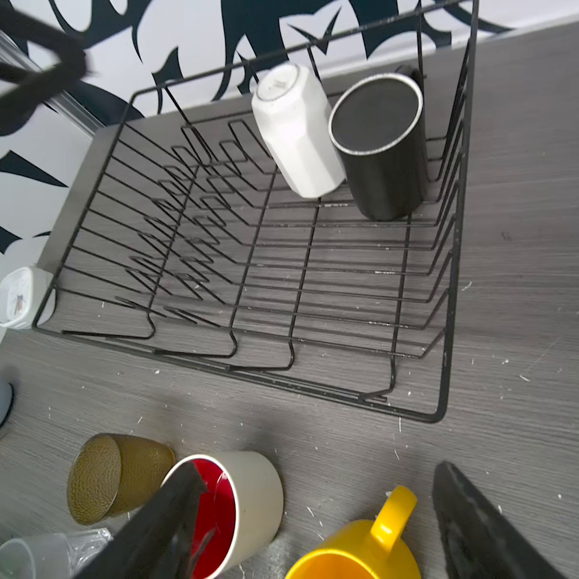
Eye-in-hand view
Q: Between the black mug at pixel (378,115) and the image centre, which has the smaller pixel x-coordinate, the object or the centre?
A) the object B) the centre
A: B) the centre
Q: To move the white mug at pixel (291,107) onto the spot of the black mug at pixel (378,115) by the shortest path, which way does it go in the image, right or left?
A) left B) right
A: B) right
